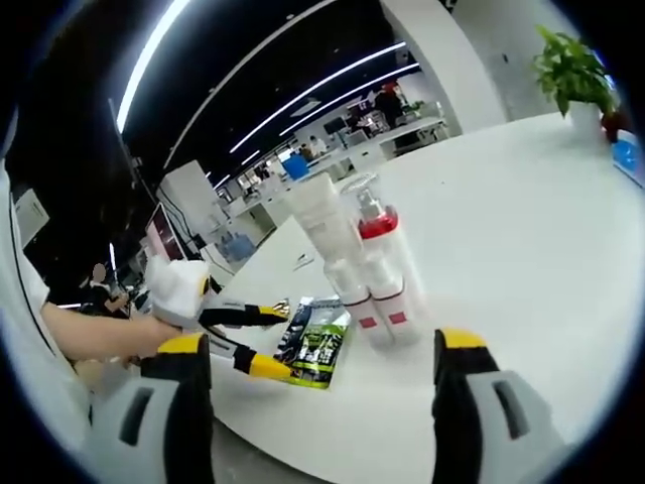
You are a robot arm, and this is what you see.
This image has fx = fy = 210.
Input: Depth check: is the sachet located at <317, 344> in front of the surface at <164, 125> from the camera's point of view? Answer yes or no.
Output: yes
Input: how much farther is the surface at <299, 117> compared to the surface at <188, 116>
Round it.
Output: 2.2 m
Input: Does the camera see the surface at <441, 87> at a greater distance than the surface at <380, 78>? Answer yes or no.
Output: no
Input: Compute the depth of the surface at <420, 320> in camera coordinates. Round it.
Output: 0.2 m
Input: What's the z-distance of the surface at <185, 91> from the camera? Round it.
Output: 2.0 m
